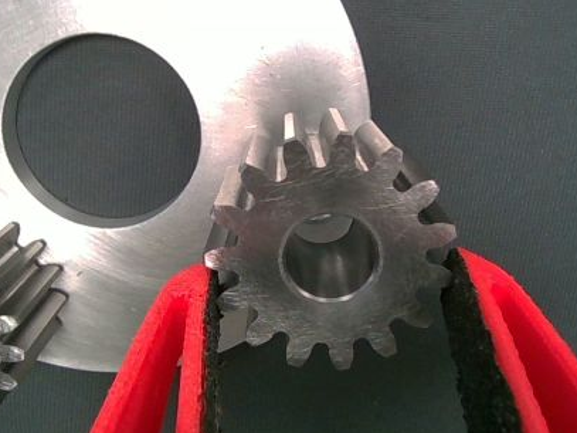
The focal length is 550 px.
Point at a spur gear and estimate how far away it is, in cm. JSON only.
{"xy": [329, 239], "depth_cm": 10.7}
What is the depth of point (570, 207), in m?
0.150
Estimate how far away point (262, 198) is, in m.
0.085
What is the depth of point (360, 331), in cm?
9.1
